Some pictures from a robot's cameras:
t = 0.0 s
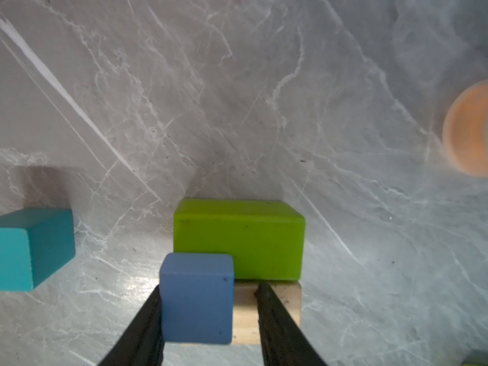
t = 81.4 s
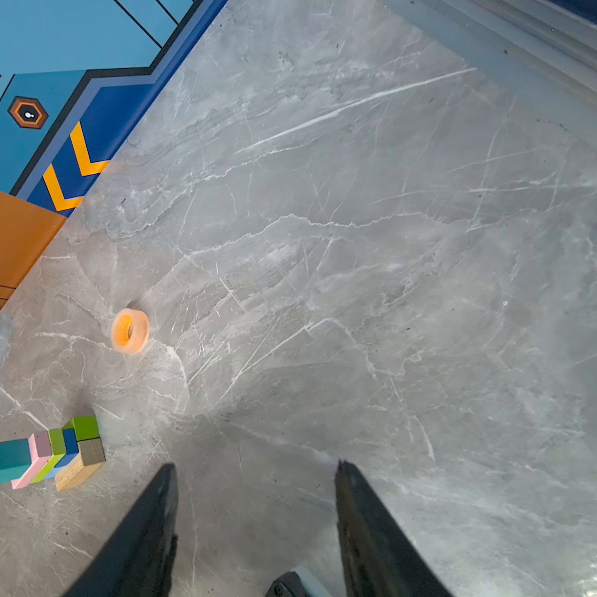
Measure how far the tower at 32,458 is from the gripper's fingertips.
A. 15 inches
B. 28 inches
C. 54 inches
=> A. 15 inches
